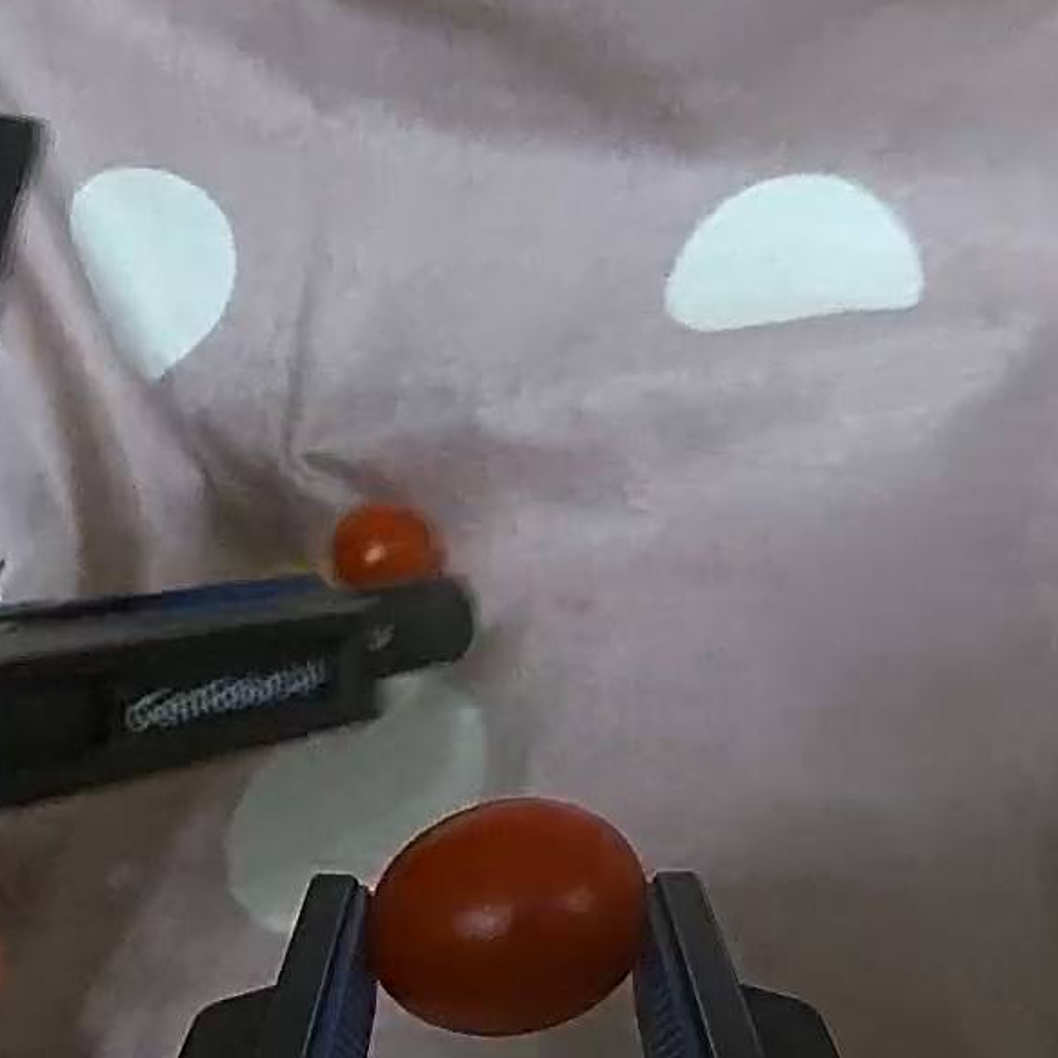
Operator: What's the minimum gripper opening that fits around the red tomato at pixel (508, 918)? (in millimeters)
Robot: 29 millimeters
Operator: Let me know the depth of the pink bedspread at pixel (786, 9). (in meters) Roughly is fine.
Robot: 0.26 meters
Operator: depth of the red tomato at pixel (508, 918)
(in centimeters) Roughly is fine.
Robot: 11 centimeters
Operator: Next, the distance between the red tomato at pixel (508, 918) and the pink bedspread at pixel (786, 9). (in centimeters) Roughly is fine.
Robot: 25 centimeters
